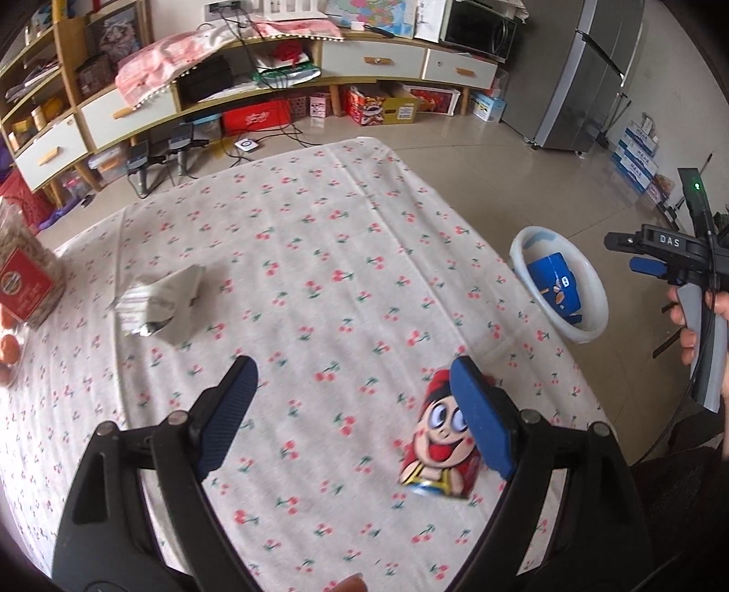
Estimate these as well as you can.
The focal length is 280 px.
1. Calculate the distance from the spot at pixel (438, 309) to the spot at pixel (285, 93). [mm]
Roughly 1132 mm in a straight line.
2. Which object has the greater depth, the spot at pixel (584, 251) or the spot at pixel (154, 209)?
The spot at pixel (584, 251).
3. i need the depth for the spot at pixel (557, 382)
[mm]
Somewhere near 214 mm.
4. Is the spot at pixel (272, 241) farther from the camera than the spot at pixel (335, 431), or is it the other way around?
The spot at pixel (272, 241) lies farther out.
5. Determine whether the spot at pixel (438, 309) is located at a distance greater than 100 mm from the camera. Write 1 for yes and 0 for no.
1
